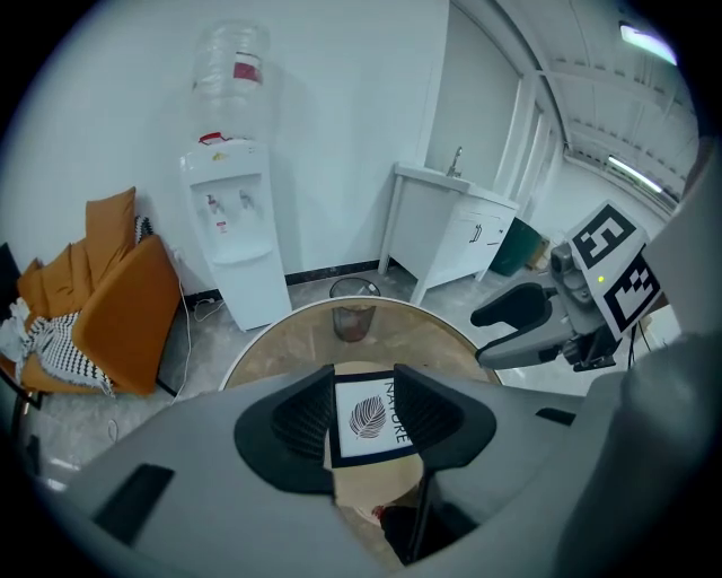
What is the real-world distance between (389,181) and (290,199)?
0.613m

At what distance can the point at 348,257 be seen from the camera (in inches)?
47.61

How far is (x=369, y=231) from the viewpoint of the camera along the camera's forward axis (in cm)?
115.3

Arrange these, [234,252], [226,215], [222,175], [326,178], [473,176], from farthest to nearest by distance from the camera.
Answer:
[473,176]
[326,178]
[234,252]
[226,215]
[222,175]

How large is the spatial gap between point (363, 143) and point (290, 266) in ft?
2.775

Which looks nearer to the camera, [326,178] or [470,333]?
[326,178]

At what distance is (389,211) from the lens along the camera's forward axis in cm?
111.5

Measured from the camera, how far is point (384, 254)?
126.8 centimetres

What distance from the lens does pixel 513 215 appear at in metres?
1.050

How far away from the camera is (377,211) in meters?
1.080

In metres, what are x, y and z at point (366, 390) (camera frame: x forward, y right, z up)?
(0.266, 0.007, -0.184)

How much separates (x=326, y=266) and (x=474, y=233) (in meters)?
0.991

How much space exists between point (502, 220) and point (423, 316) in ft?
3.823

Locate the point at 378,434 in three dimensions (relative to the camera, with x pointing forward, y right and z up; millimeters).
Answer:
(211, 26, -232)

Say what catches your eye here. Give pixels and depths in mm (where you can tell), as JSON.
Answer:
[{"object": "white cabinet", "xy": [451, 237], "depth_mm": 837}, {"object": "orange sofa", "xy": [107, 303]}, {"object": "water dispenser", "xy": [235, 235]}, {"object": "small waste bin", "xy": [353, 318]}]

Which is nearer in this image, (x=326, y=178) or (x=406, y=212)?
(x=326, y=178)

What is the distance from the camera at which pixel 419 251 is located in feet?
3.222

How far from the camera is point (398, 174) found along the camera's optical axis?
3.002 ft
